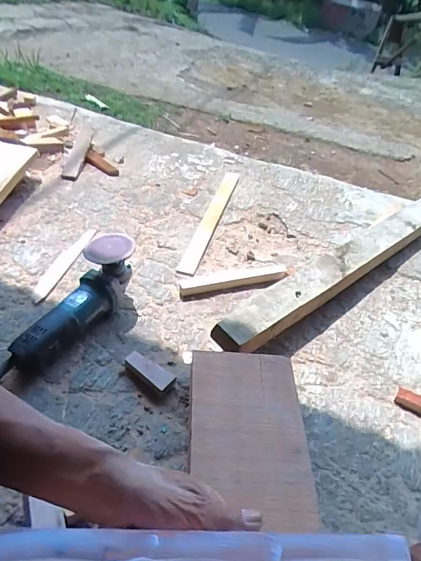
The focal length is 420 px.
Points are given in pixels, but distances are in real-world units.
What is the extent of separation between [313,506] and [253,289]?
17.41 inches

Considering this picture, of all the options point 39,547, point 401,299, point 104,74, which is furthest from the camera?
point 104,74

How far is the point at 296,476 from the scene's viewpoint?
512 mm

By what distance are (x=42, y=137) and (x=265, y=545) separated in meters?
1.199

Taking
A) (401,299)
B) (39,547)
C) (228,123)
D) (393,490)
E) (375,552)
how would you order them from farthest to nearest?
(228,123), (401,299), (393,490), (375,552), (39,547)

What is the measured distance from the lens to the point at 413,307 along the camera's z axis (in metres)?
0.872

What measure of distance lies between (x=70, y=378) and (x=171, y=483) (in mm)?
365

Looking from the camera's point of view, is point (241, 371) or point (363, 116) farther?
point (363, 116)

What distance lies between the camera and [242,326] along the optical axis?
2.219ft

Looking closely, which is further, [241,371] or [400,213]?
[400,213]

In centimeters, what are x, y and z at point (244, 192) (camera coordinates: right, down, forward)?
(9.2, -24.2, 114.7)

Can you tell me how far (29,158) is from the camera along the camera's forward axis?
1.015 meters

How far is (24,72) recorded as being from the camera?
1.835 meters

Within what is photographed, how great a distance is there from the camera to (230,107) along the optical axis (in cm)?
198.7

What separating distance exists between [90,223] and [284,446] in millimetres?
665

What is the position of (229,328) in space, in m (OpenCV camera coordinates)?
(0.030, 0.077, 0.666)

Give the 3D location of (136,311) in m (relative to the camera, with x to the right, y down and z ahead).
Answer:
(-0.139, 0.058, 0.787)

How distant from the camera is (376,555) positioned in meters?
0.339

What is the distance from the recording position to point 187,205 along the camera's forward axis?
106.9 centimetres

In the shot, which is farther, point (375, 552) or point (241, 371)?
point (241, 371)

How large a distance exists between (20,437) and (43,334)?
1.026 ft

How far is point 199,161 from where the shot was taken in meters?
1.254

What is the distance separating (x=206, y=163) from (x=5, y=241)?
0.620 meters
